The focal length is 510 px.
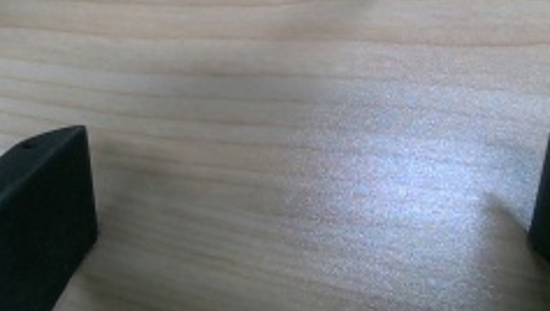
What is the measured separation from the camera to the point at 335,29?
162 mm

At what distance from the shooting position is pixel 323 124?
15.0 centimetres

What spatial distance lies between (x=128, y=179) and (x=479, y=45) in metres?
0.12

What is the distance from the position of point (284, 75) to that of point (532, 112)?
0.07m

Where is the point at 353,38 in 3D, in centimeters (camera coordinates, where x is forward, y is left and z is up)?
(16.1, -2.5, 3.8)

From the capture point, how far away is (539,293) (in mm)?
132

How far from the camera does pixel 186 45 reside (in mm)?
161

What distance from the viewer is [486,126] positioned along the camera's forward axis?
14.9 centimetres

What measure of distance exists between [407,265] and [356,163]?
0.101ft

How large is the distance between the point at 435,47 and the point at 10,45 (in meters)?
0.14

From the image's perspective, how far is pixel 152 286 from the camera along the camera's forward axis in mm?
134

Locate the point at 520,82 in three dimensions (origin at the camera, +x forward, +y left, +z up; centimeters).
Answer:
(15.4, -7.5, 2.3)

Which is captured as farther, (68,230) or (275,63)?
(275,63)

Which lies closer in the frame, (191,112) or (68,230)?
(68,230)

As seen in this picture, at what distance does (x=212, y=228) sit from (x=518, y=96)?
99 millimetres

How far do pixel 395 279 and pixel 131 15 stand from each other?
0.383 ft

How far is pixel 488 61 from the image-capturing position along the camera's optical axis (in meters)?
0.16

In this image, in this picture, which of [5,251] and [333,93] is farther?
[333,93]

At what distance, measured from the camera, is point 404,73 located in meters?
0.16

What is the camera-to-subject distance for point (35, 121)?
6.00 inches

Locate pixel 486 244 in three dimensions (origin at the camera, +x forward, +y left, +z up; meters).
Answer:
(0.137, -0.056, -0.023)
